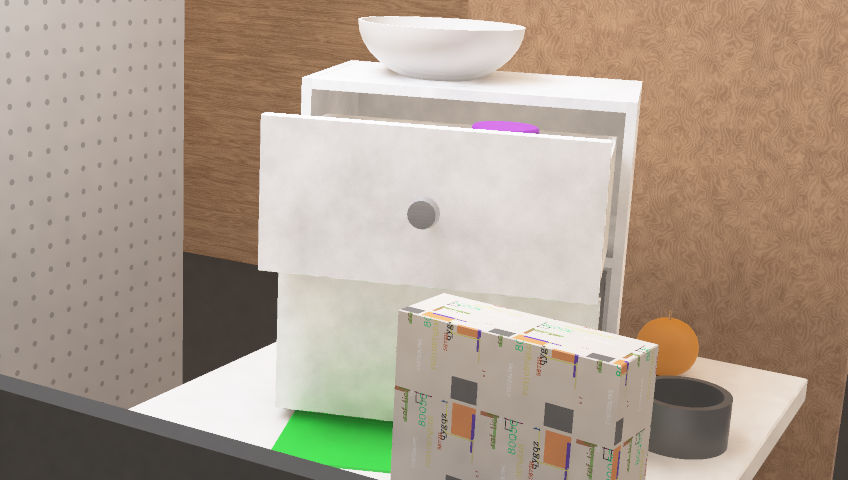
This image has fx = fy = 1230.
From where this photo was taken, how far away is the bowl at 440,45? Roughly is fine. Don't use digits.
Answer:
one hundred nineteen centimetres
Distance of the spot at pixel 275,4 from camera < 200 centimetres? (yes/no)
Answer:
no
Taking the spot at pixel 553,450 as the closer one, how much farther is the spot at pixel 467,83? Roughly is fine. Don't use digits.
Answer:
forty-two centimetres
